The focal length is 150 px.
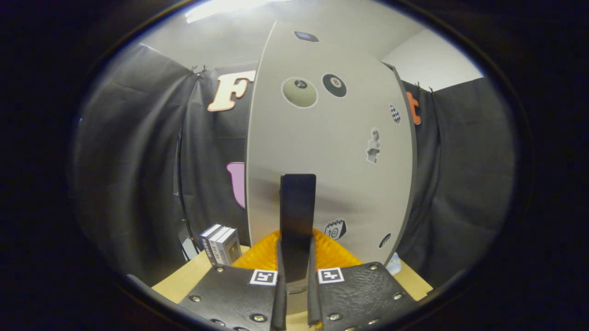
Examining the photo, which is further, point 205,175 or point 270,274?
point 205,175

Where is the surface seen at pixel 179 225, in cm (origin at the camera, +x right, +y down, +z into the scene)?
(-57.8, 29.9, 51.8)

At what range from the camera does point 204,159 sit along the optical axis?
1.770ft

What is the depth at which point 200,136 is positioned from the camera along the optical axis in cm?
52.8

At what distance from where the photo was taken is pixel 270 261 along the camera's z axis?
3.16 inches

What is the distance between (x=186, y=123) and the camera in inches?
19.94

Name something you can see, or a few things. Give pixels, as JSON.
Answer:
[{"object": "dark upright handle", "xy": [297, 197]}, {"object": "pale cabinet door", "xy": [331, 151]}]

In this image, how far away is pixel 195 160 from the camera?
1.744 feet

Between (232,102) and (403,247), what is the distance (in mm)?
1225

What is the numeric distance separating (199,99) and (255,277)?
77.2 centimetres

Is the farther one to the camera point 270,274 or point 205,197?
point 205,197

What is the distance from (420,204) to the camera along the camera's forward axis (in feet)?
1.91

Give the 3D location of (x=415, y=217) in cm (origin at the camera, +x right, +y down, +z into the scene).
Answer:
(63.1, 28.5, 59.3)

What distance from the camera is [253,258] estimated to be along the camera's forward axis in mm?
83

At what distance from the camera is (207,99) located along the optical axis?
1.699ft

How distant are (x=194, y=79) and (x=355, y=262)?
935mm

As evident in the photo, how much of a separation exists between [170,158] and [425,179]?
1.20m

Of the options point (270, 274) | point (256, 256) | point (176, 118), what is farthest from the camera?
point (176, 118)
